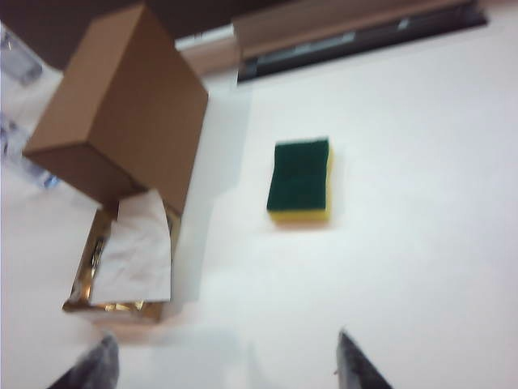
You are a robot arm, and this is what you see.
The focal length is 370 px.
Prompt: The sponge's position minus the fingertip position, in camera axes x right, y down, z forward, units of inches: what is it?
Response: 2.0, -1.6, 13.1

